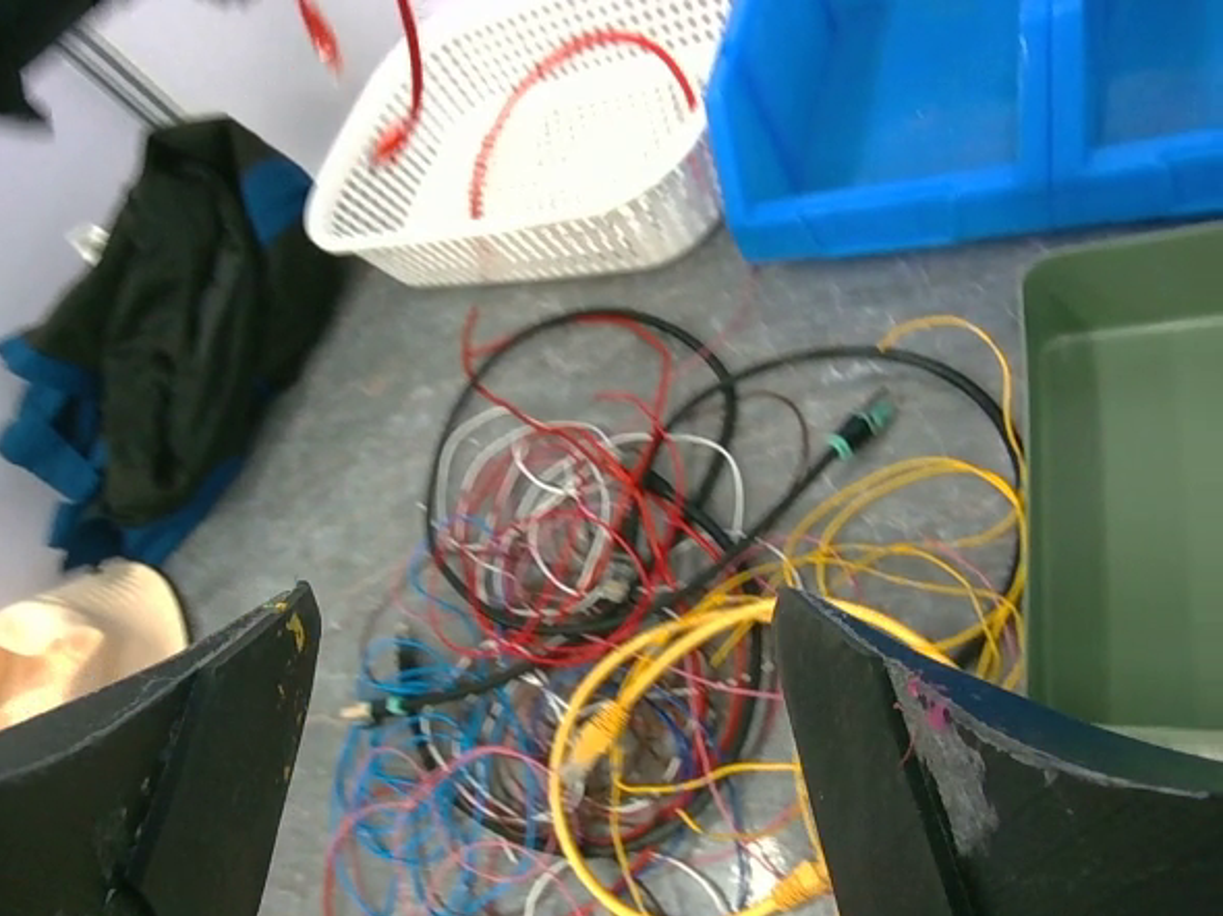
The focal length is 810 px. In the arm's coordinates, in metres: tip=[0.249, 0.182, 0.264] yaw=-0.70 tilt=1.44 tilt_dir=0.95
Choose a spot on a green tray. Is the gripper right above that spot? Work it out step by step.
Green tray: pixel (1120, 475)
Going straight down, the gripper lands at: (873, 818)
Error right in the picture ≈ 0.127 m
Error up in the picture ≈ 0.121 m
Picture right, in the arm's axes = (cos(yaw), sin(yaw)) = (cos(-0.70), sin(-0.70)) = (0.765, -0.644)
Picture up, in the arm's axes = (-sin(yaw), cos(yaw)) = (0.644, 0.765)
Move = error right * picture right + error up * picture up = 0.127 * (0.765, -0.644) + 0.121 * (0.644, 0.765) = (0.175, 0.011) m
Target = tip + move = (0.249, 0.182) + (0.175, 0.011) = (0.424, 0.193) m
Length of the move = sqrt(0.175^2 + 0.011^2) = 0.175 m
Lined up (within 0.02 m)? 0.175 >= 0.02, so no
